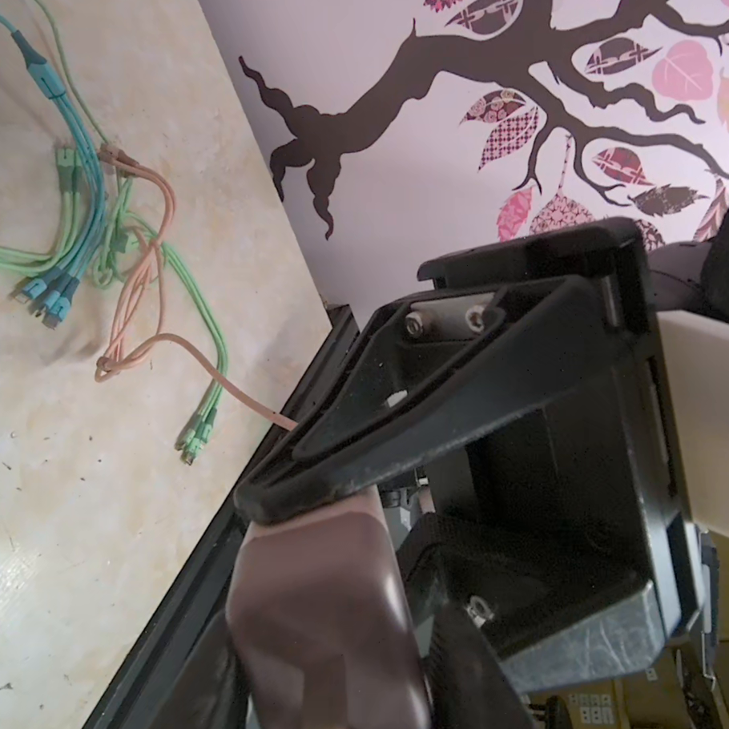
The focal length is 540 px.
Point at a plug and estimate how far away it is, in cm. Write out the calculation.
Position in the image: (328, 659)
Endpoints: (252, 697), (417, 649)
Apparent size = √((417 − 252)² + (697 − 649)²) = 172 px
Physical size ≈ 2.6 cm
Distance from the camera = focal length × physical size ÷ apparent size = 540 × 2.6 ÷ 172 = 8.2 cm
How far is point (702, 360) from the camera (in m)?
0.120
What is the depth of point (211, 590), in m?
0.434
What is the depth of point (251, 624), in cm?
7.9
